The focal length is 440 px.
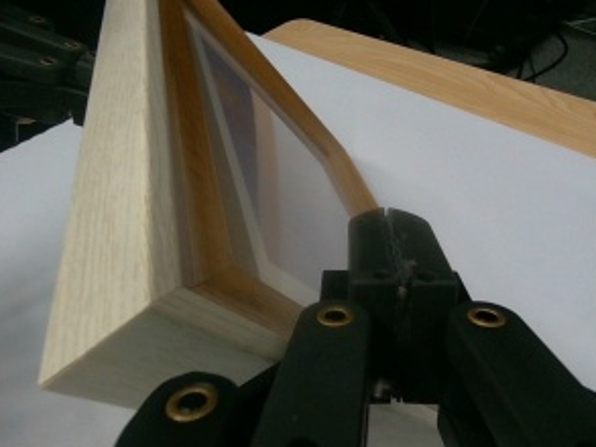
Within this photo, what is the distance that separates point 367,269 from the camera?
83 millimetres

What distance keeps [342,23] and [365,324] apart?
1590 mm

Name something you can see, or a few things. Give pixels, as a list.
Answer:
- glass pane (285,200)

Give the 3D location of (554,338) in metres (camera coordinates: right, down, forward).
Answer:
(0.137, 0.061, 0.222)

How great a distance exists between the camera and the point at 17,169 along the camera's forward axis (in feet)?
1.49

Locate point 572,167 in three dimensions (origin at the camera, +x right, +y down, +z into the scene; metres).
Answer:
(0.199, -0.041, 0.302)

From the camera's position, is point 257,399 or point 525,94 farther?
point 525,94

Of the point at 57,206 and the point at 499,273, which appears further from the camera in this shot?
the point at 57,206

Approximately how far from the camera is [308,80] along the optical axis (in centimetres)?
46.7

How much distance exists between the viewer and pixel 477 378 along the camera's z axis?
5.8 centimetres

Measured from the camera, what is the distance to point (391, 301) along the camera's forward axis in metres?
0.08

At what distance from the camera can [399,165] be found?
344 millimetres

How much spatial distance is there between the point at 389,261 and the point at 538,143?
0.998ft

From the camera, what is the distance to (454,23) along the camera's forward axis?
1478 mm

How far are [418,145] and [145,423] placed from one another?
336 mm

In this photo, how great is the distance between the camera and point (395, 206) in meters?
0.32

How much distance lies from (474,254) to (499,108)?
198mm

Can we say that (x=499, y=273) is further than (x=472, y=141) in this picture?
No
